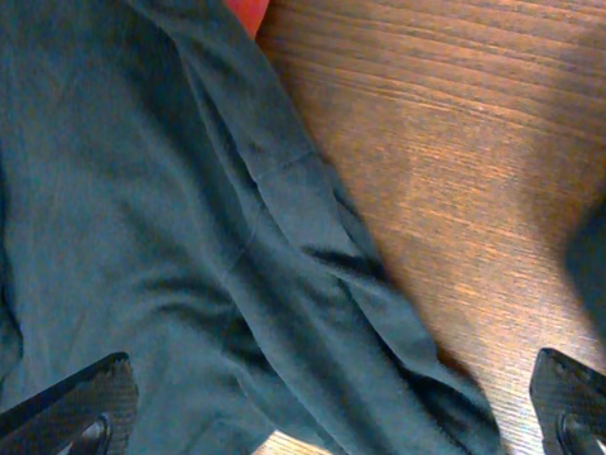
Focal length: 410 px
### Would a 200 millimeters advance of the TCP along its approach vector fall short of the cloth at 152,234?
no

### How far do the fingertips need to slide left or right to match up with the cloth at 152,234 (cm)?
8.6 to the left

